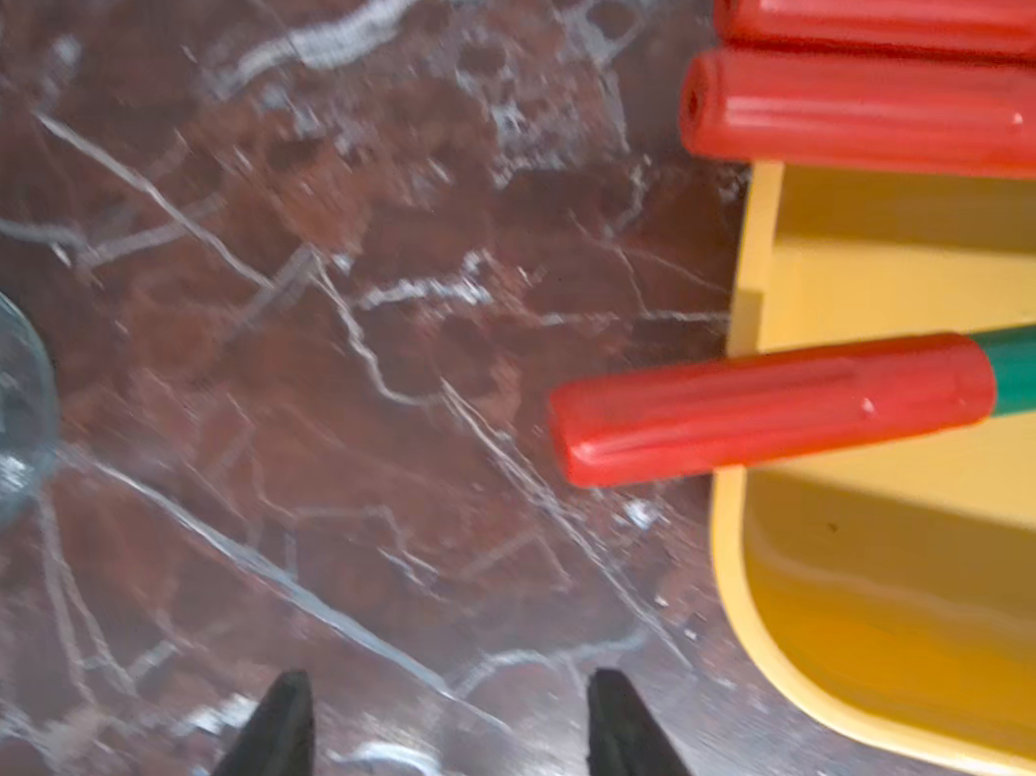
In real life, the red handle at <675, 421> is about 11 centimeters long.
